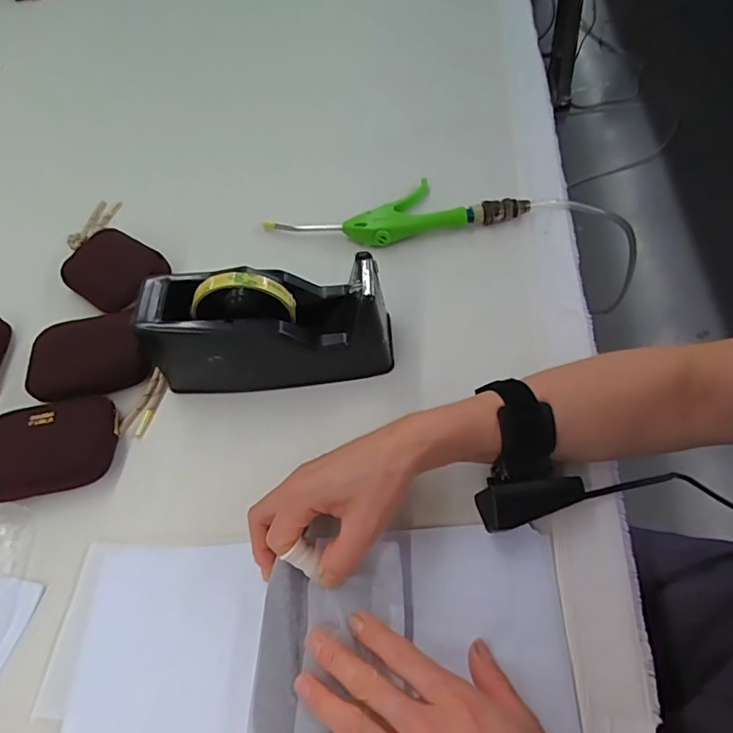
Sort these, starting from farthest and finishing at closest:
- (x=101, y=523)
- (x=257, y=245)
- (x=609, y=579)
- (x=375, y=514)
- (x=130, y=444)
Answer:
(x=257, y=245) > (x=130, y=444) > (x=101, y=523) > (x=609, y=579) > (x=375, y=514)

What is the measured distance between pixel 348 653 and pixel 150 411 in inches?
10.57

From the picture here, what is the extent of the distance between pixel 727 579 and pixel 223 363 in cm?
46.9

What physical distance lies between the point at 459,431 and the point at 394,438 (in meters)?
0.04

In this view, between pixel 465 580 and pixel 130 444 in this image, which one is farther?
pixel 130 444

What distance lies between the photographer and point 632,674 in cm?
31.2

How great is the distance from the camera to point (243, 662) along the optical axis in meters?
0.34

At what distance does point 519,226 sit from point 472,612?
0.37 metres

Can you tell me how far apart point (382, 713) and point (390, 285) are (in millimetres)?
347

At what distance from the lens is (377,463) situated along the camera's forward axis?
320 mm

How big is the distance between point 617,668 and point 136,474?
0.38 metres

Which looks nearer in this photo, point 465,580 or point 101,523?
point 465,580

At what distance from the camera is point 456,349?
1.631ft

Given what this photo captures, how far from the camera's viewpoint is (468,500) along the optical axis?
1.205ft

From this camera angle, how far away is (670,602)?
437 mm

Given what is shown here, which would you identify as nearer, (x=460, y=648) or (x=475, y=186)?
(x=460, y=648)

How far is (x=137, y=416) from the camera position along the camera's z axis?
44.6cm

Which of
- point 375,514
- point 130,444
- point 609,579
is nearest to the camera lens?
point 375,514

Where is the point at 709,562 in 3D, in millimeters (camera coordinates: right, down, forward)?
(307, 175, 446)

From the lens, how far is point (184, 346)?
0.40 m

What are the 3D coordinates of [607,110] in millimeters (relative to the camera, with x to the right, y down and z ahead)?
(913, -968, 1882)

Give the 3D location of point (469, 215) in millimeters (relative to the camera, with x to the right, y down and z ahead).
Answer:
(106, -154, 510)

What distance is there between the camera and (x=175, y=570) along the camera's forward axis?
0.37 meters
